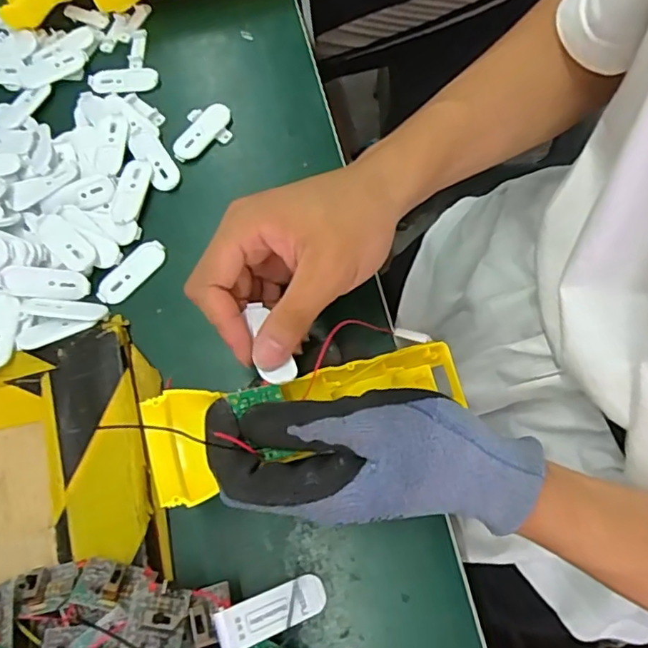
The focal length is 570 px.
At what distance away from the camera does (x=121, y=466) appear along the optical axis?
31.5 cm

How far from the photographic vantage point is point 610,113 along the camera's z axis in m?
0.336

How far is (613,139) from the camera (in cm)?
32.9

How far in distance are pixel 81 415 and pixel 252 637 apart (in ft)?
0.499

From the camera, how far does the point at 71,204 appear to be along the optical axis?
371mm

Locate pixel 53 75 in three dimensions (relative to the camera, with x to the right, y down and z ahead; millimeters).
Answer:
(-192, -177, 412)

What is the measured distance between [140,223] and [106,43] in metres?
0.157

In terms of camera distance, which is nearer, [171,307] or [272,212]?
[272,212]

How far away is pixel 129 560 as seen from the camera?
29.6 cm

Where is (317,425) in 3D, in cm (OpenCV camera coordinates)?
(-0.3, 4.5, 25.3)

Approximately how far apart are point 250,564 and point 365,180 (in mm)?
215

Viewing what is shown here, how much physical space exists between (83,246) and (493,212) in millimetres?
303

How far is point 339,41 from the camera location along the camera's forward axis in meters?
0.616

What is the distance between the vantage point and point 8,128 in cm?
39.6

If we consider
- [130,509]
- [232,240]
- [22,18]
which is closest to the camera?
[232,240]

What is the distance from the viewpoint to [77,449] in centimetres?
31.9

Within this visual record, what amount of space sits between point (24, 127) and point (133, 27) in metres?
0.112

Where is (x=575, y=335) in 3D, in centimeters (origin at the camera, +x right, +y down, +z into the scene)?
(14.6, 0.7, 33.0)

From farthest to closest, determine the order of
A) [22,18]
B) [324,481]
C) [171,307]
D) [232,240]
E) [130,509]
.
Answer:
1. [22,18]
2. [171,307]
3. [130,509]
4. [232,240]
5. [324,481]

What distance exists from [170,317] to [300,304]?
0.369 feet

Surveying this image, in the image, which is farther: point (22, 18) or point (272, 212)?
point (22, 18)

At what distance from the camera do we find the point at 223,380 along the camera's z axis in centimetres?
34.6

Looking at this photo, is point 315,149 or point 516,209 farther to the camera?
point 516,209
